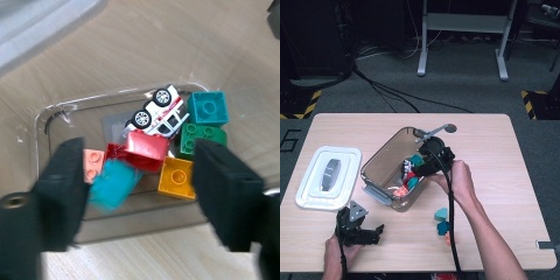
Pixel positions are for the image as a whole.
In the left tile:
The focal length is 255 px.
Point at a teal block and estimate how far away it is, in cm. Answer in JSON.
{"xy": [114, 185], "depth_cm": 21.5}
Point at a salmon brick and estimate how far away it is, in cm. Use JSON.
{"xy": [94, 165], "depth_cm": 23.1}
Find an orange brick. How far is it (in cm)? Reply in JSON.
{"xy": [176, 177], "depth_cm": 22.3}
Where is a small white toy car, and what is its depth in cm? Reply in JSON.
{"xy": [159, 117], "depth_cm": 22.5}
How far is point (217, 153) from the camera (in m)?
0.087
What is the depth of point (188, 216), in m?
0.114
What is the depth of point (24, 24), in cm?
31.6
